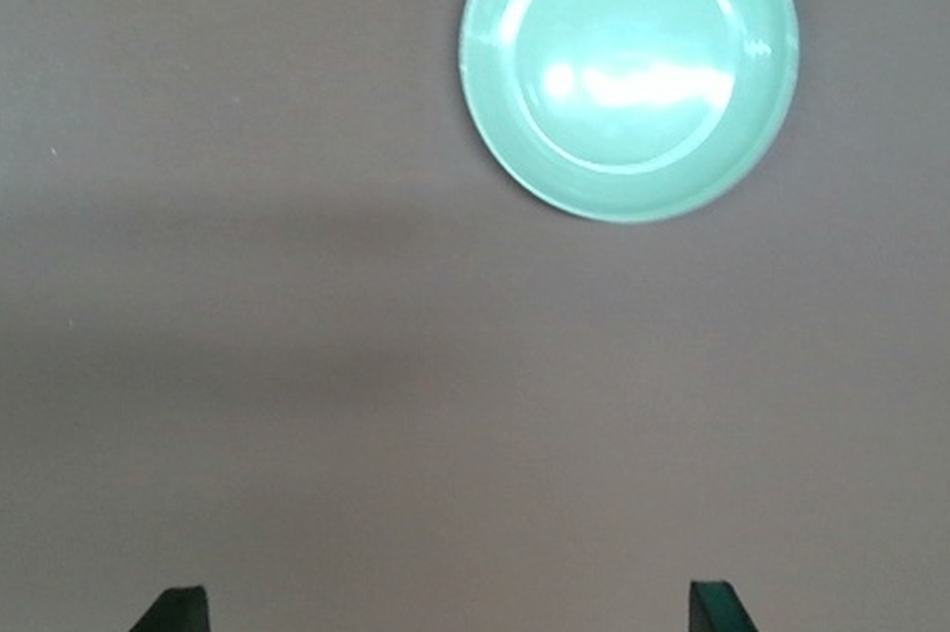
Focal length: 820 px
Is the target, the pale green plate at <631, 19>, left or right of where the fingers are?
That's right.
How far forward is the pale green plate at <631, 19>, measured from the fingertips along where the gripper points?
Around 0.356 m to go.
